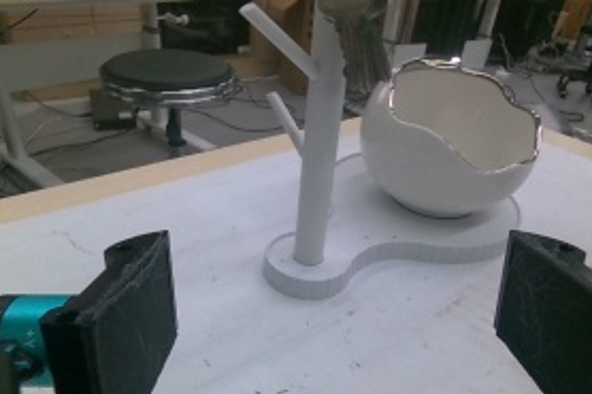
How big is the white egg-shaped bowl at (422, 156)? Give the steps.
Physical size ≈ 12.8 cm
Opposite edges: (365, 108), (529, 174)
Size in the image = √((529 - 365)² + (174 - 108)²) = 177 px
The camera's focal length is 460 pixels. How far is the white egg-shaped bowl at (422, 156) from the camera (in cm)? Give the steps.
Distance from the camera = focal length · physical size / size in the image = 460 · 12.8 / 177 = 33.3 cm
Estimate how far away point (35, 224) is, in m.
0.339
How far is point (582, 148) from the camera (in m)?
0.610
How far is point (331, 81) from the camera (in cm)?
23.8
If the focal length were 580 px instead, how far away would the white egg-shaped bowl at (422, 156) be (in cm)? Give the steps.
Distance from the camera = focal length · physical size / size in the image = 580 · 12.8 / 177 = 41.9 cm
